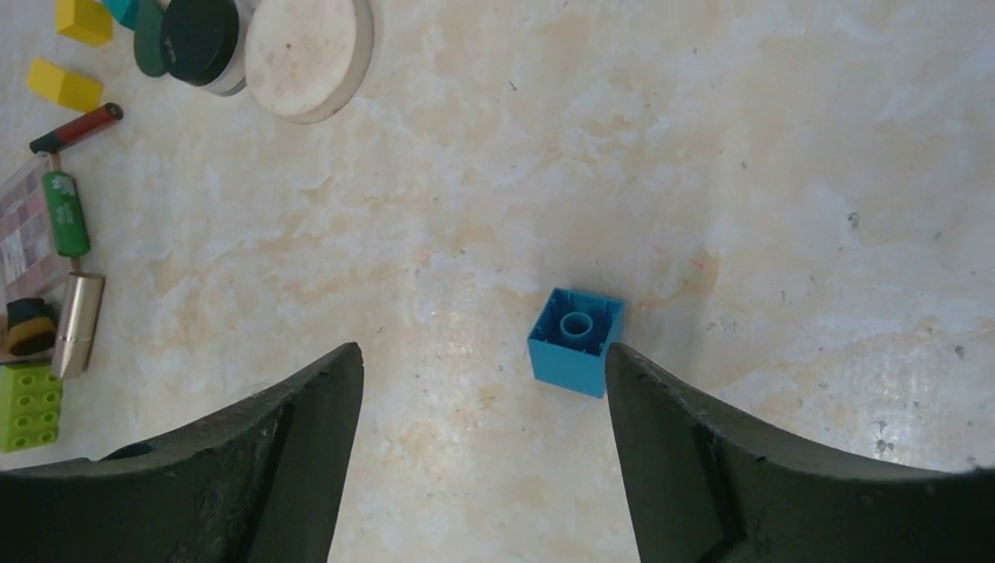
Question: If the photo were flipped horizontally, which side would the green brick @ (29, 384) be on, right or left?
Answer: right

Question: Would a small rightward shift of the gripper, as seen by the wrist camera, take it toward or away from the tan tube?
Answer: away from

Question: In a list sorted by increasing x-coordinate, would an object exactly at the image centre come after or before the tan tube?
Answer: after

